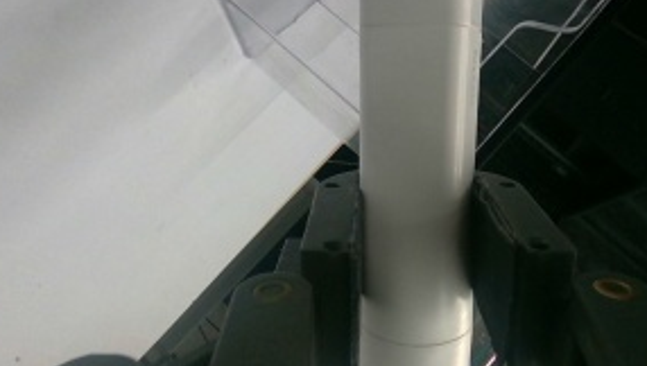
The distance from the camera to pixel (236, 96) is 234 mm.
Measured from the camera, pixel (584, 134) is 2047 mm away.
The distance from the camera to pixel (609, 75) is 1980 mm.
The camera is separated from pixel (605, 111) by 2005 mm.
